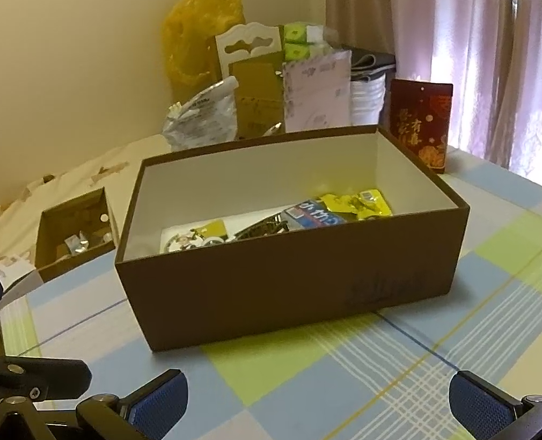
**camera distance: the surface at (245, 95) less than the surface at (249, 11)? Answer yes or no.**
Yes

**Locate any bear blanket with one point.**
Bear blanket not visible

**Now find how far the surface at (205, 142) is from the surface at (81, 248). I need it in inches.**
~22.3 inches

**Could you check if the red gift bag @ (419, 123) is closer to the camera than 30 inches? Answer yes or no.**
Yes

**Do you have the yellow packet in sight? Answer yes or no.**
Yes

